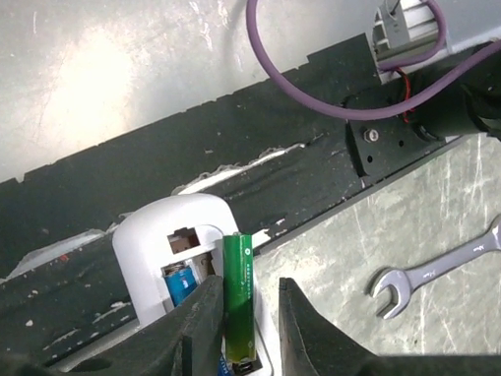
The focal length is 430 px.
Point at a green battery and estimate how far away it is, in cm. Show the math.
Pixel: (237, 253)
Endpoints: (236, 234), (241, 364)
Apparent size = √((241 - 236)² + (364 - 234)²) = 130 px
Actual size ≈ 4.4 cm
Depth = focal length × actual size / apparent size = 430 × 4.4 / 130 = 14.6 cm
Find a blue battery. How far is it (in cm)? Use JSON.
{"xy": [179, 280], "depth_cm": 14.8}
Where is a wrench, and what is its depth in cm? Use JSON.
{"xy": [403, 281], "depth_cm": 41.3}
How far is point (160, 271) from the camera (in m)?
0.148
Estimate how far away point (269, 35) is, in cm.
32.3
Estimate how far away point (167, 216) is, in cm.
15.2
